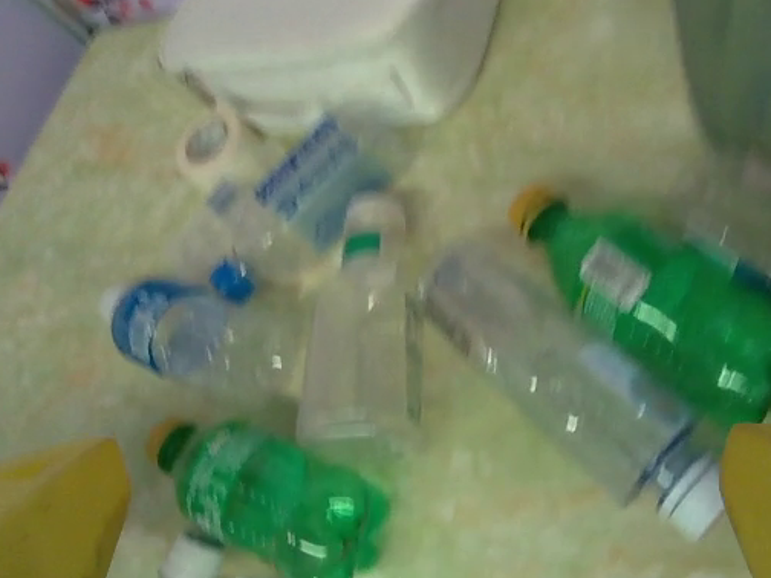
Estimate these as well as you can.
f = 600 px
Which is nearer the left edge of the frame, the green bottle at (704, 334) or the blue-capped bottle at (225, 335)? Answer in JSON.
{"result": "the blue-capped bottle"}
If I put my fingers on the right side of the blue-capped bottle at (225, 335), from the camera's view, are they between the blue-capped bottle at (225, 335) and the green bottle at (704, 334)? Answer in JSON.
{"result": "yes"}
